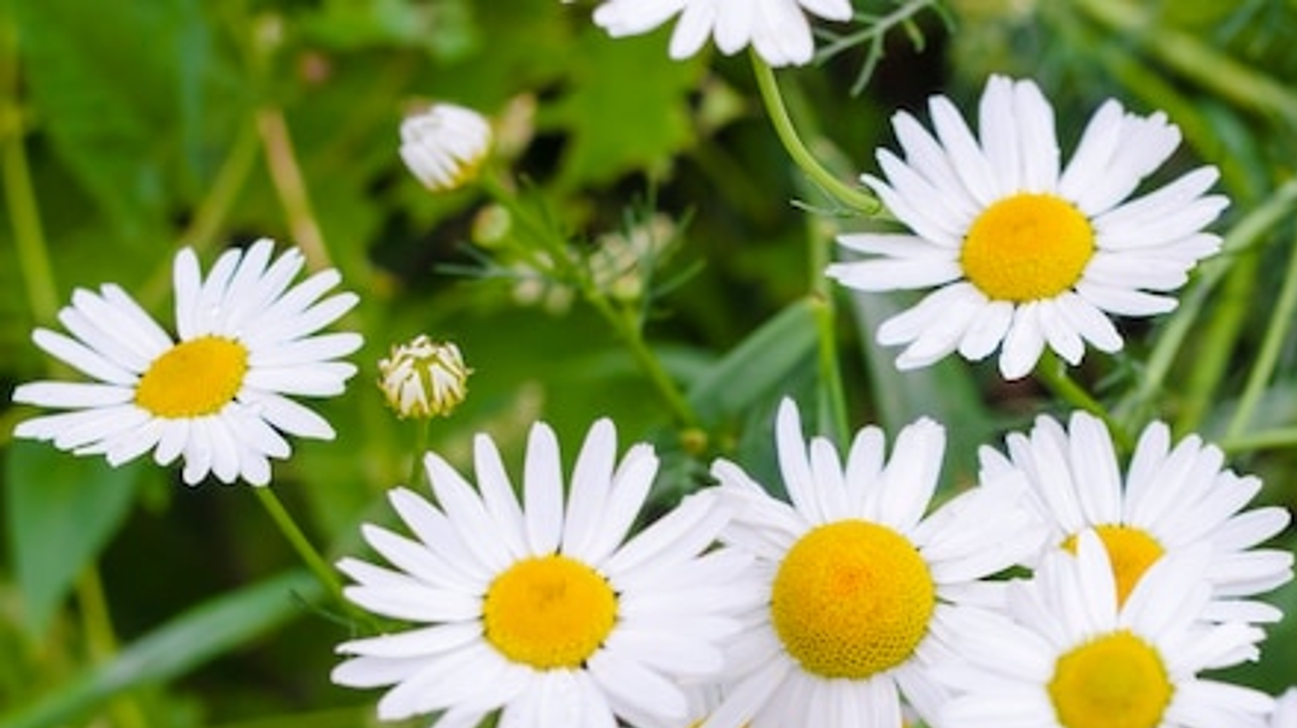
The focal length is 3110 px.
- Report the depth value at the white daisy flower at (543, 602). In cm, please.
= 28.4
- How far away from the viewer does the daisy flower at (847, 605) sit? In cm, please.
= 28.4
